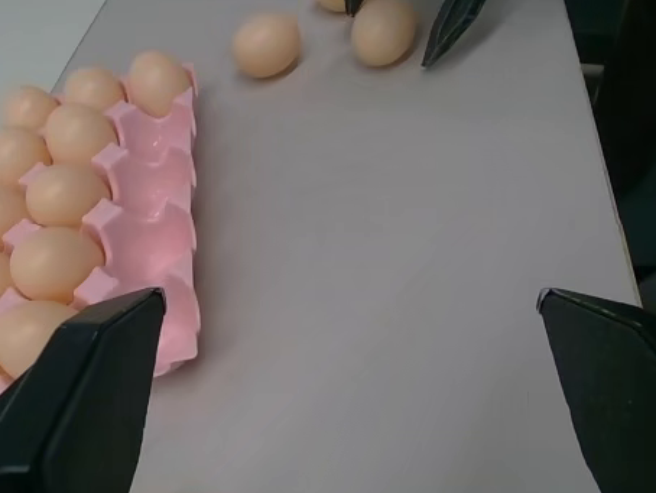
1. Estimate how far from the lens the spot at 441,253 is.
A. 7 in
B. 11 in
B
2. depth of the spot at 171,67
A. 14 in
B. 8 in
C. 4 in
A
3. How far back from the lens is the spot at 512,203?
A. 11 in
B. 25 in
A
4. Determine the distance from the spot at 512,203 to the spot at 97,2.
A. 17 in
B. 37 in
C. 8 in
A
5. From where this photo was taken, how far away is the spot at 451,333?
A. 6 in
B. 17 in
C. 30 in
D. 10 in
D
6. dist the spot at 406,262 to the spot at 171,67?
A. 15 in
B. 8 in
B
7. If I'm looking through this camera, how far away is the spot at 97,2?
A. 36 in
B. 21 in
B
